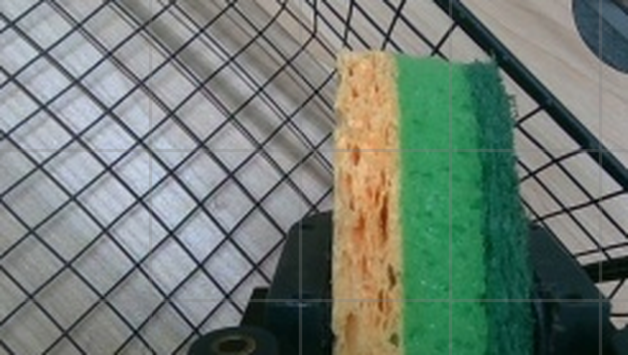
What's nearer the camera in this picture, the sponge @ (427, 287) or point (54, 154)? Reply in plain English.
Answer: The sponge @ (427, 287) is closest.
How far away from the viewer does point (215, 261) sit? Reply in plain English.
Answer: Roughly 17cm from the viewpoint.
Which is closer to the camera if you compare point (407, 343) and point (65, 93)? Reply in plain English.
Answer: That would be point (407, 343).
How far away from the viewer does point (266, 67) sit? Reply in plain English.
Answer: Around 19cm.
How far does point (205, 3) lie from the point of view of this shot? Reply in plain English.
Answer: About 19cm.
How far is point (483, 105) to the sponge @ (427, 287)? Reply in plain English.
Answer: I'd say 3cm.
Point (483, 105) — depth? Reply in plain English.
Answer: Roughly 8cm.
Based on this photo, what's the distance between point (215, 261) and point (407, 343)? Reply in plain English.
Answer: About 10cm, straight-line.
